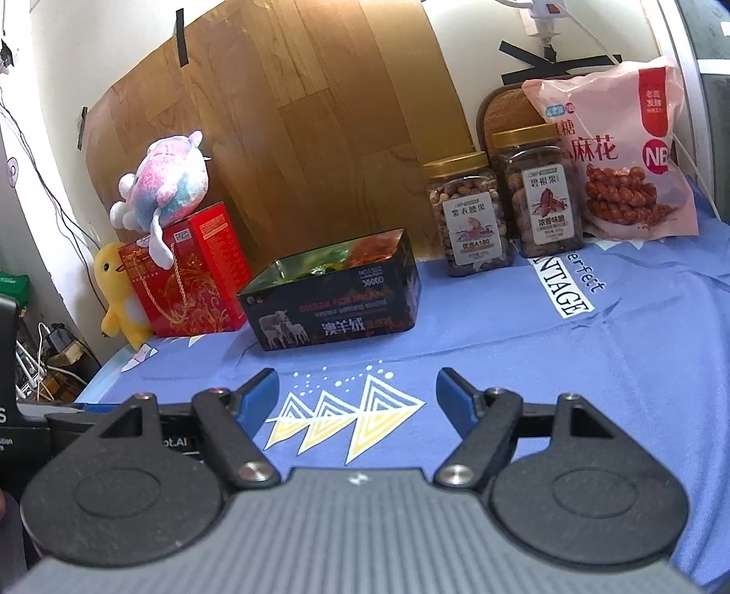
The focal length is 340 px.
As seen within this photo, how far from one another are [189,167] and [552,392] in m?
0.532

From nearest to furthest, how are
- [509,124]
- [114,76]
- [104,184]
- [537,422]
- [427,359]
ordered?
1. [537,422]
2. [427,359]
3. [509,124]
4. [114,76]
5. [104,184]

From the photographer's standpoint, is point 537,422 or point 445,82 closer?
point 537,422

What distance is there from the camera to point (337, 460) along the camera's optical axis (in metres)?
0.232

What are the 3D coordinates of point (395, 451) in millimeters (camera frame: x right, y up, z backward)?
(28, -113, -223)

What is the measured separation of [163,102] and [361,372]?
22.71 inches

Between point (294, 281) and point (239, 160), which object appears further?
point (239, 160)

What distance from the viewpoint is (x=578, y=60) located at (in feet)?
1.100

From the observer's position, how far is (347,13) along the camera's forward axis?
368 millimetres

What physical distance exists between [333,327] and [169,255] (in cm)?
27.2

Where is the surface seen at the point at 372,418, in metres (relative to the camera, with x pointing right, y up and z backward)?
(0.013, -0.101, -0.260)

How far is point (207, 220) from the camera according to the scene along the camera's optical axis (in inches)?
19.02

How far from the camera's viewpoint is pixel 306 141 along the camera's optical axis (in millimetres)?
484

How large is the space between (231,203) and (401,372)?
435 millimetres

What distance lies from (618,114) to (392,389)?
41.1 centimetres

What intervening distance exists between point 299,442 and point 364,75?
0.468 m

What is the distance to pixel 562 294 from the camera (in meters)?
0.307

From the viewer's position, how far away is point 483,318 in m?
0.328

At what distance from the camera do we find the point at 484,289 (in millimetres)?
379

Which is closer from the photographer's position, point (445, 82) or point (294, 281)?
point (294, 281)

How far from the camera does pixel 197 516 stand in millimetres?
40

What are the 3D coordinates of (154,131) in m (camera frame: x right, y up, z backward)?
(-0.380, 0.304, -0.505)

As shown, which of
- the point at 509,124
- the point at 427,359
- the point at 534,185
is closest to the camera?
the point at 427,359
